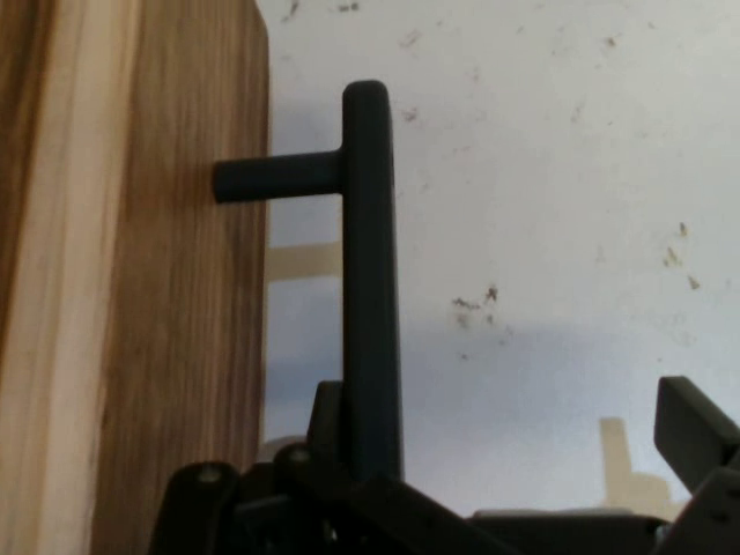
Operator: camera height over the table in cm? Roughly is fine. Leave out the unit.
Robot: 25
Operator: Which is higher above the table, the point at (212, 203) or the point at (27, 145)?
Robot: point at (27, 145)
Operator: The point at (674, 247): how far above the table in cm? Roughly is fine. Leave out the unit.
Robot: 0
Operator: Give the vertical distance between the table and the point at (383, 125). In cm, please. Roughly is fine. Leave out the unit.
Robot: 7
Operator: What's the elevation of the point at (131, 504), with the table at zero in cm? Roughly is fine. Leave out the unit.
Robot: 10
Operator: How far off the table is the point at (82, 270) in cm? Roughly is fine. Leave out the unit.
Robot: 12
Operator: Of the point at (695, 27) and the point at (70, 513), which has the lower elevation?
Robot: point at (695, 27)
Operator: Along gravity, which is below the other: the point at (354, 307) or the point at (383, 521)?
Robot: point at (354, 307)
